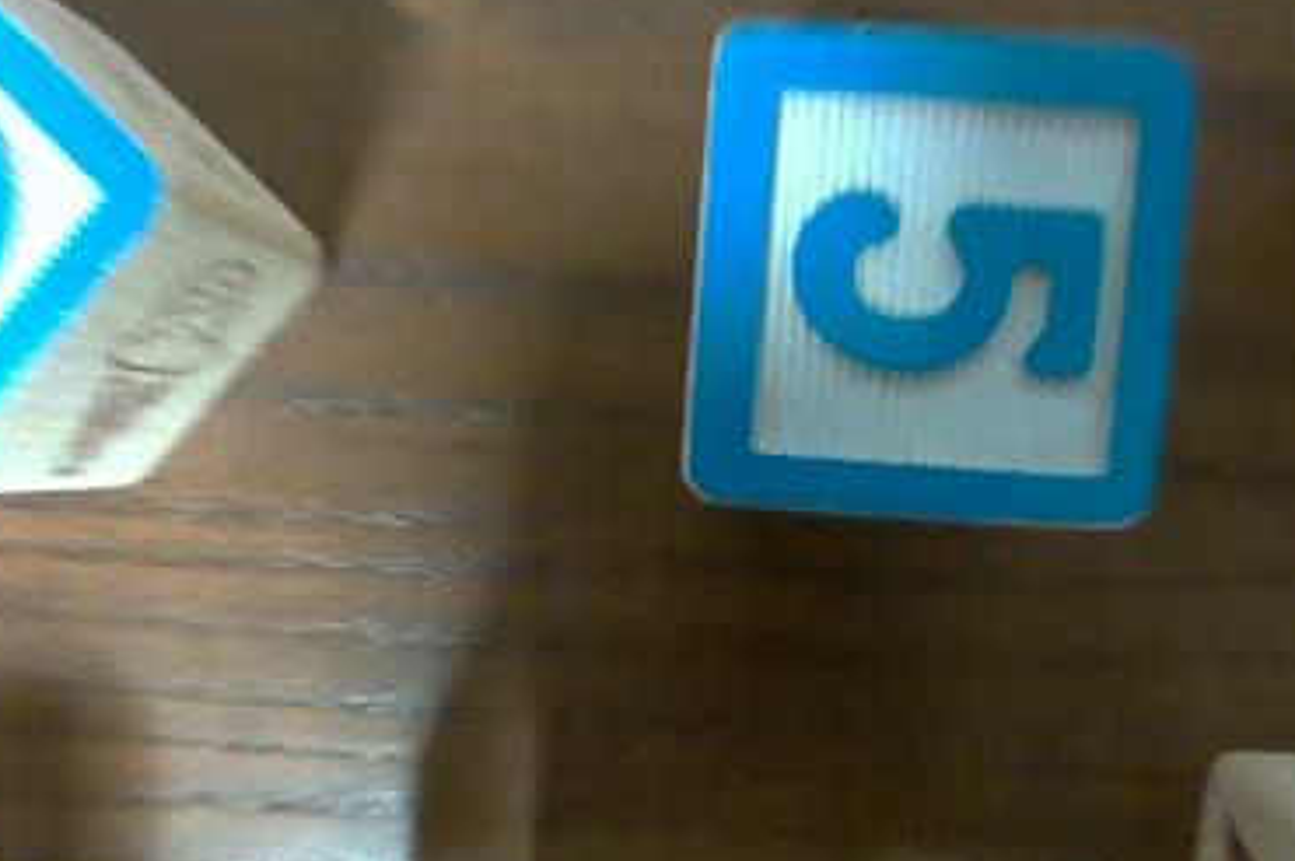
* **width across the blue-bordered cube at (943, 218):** 1.2 inches
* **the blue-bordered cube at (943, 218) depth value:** 2.8 inches
